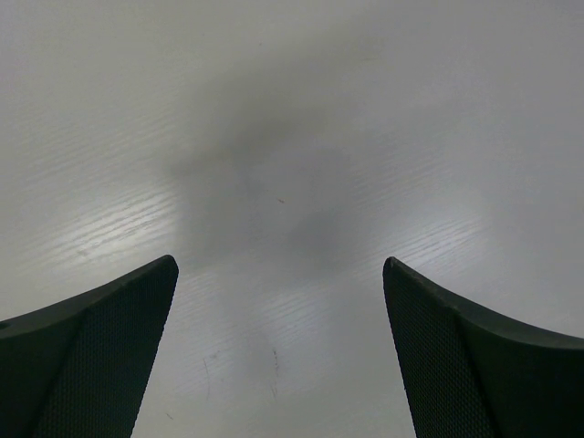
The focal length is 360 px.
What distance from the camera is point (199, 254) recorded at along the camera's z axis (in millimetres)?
260

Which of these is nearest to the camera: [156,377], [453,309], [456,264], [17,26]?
[453,309]

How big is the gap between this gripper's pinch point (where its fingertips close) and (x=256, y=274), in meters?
0.12

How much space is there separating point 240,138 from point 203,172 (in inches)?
1.37

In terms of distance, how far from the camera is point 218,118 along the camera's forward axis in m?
0.25

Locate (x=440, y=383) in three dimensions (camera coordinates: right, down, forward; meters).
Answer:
(0.038, 0.041, 0.091)

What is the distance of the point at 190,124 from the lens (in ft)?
0.80

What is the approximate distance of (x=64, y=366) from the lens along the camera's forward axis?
0.08m

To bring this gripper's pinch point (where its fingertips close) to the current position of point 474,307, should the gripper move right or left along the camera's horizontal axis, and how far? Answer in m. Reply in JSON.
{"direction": "right", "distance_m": 0.054}

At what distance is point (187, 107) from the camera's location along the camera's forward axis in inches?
9.52

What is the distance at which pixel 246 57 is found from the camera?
244 millimetres

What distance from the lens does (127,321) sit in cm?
10.6

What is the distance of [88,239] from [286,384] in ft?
0.61

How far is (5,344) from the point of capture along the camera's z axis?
6.2cm

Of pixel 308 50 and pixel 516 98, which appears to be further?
pixel 516 98

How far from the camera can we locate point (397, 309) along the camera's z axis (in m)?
0.13

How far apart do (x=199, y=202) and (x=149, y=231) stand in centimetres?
4.0

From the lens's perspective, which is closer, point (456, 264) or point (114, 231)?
point (114, 231)

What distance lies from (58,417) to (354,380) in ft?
0.87

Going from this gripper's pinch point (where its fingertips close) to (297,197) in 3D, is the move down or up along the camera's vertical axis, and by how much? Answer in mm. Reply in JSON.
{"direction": "up", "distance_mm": 35}

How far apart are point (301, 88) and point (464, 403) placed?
0.22 meters

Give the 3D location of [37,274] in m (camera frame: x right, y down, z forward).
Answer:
(-0.173, 0.035, 0.241)

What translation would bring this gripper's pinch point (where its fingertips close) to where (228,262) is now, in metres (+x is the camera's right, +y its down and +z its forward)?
(-0.041, 0.013, 0.115)

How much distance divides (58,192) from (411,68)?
0.26 meters

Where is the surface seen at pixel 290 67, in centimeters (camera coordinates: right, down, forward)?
(-0.1, -10.8, 25.0)

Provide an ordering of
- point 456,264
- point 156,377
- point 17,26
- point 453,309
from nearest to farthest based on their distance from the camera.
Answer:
point 453,309 → point 17,26 → point 156,377 → point 456,264
